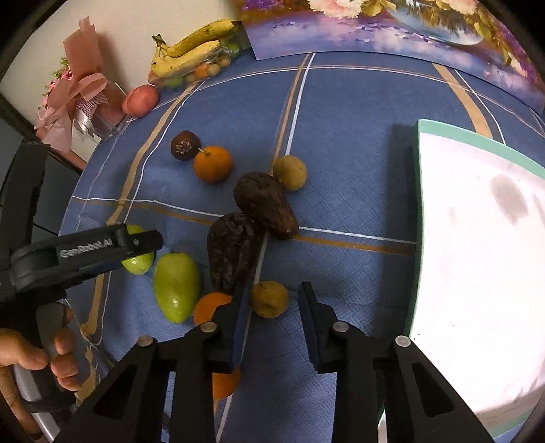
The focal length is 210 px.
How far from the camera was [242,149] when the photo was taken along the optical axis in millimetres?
192

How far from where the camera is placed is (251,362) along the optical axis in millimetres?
127

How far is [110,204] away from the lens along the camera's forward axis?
0.260 metres

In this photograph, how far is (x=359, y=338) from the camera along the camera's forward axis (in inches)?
2.68

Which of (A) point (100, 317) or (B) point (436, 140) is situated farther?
(A) point (100, 317)

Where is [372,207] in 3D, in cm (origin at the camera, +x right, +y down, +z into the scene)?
(7.2, -1.9, 13.6)

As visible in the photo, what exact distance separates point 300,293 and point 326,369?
5.2 cm

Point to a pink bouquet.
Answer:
[78, 99]

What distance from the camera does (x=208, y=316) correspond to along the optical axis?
0.117m

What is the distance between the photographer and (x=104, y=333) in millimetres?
183

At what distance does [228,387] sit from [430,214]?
181mm

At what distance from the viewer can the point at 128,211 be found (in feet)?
0.755

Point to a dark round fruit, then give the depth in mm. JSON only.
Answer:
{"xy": [184, 145], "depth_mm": 197}

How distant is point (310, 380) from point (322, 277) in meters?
0.071

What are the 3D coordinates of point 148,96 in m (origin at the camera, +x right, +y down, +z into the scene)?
(-0.258, -0.287, 0.309)

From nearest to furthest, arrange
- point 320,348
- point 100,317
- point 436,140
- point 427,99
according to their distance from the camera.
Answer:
point 320,348, point 436,140, point 427,99, point 100,317

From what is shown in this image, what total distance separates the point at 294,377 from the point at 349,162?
0.536 ft

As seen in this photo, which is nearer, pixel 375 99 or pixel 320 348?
pixel 320 348

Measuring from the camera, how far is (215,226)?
0.470ft

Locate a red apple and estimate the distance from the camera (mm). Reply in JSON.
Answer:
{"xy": [141, 101], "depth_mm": 306}
